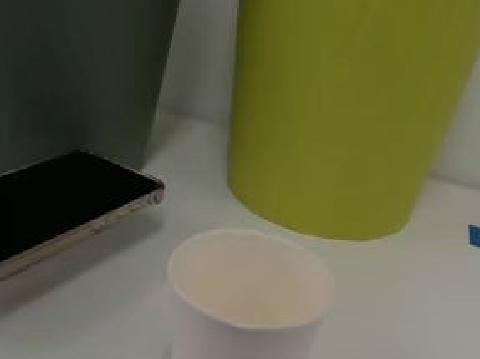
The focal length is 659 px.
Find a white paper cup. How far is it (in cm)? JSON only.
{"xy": [246, 336], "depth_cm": 25.1}
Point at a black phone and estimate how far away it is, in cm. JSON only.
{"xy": [22, 216], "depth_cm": 36.3}
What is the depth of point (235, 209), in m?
0.50
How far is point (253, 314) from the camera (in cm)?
32.0
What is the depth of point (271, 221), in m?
0.49
